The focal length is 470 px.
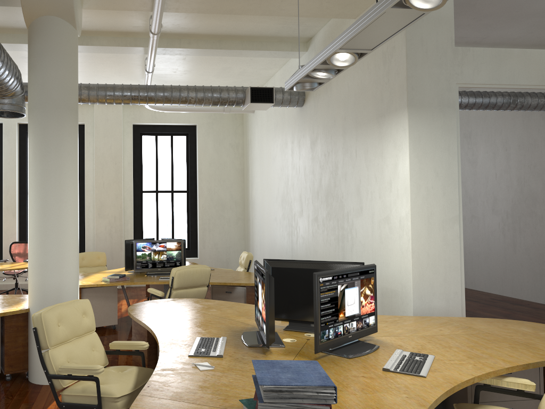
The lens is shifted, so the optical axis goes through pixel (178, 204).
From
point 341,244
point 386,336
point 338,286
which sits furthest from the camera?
point 341,244

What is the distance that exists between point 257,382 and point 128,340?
4.48 metres

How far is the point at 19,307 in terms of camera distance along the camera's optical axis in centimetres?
487

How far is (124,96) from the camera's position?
7382mm

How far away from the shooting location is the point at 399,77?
5015 mm

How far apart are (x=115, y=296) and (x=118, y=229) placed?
4.24 meters

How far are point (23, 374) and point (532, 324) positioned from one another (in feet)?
15.7

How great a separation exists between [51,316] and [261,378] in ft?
6.00

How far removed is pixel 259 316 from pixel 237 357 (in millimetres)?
539

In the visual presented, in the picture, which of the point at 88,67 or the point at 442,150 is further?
the point at 88,67

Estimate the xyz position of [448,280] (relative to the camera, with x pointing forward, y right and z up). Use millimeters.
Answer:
(4875, 2791, -783)

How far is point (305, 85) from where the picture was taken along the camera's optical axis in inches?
173

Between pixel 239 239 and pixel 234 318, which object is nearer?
pixel 234 318

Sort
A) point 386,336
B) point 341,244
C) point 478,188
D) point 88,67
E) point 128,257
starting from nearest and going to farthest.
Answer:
point 386,336 → point 341,244 → point 128,257 → point 88,67 → point 478,188

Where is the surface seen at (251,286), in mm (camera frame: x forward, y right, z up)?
(6590, 1023, -1141)

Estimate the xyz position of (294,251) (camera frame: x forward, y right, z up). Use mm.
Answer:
(8254, 2026, -824)

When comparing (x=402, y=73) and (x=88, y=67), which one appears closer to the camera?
(x=402, y=73)

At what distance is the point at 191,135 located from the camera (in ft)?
38.8

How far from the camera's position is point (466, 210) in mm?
10607

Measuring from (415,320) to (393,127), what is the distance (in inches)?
84.2

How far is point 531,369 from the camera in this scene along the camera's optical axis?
3.29 m

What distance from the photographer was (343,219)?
20.9 ft

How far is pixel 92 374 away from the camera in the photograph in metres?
3.04
